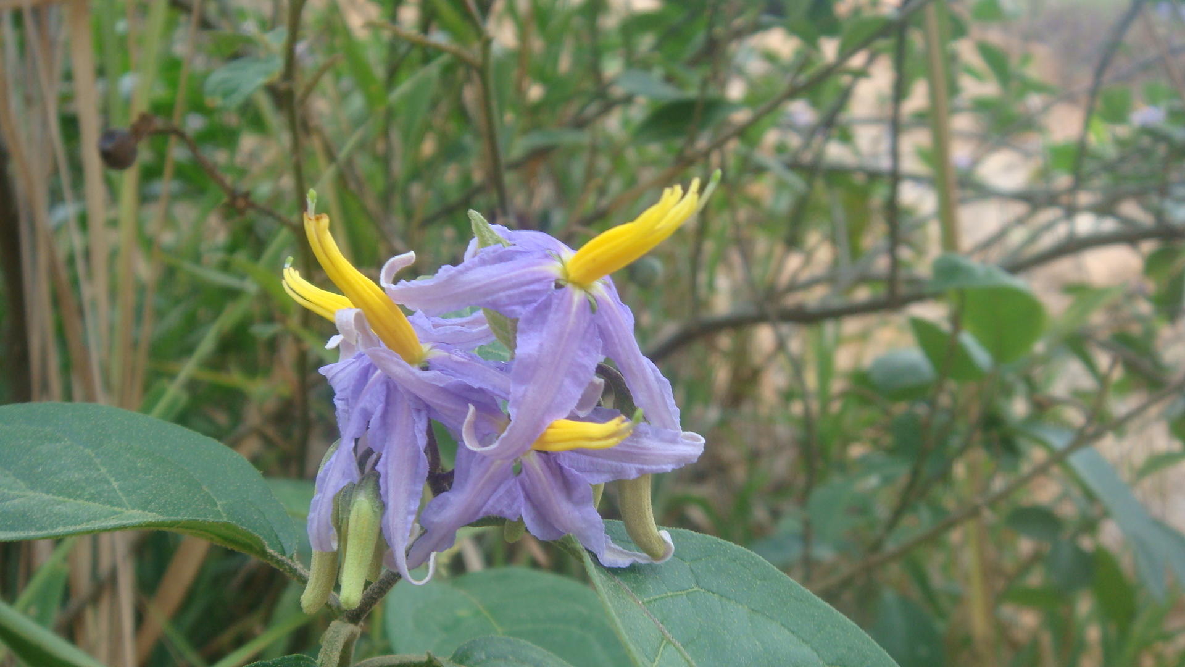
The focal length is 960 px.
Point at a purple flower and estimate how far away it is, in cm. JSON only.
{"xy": [387, 399], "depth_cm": 7.1}
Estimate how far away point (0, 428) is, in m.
0.073
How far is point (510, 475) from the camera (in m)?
0.070
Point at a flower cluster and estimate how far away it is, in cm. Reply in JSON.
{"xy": [489, 401], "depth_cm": 7.1}
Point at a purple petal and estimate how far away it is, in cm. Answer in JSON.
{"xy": [400, 471], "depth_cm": 6.9}
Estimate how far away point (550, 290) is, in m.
0.071
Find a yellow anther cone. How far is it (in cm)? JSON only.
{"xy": [363, 292], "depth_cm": 6.8}
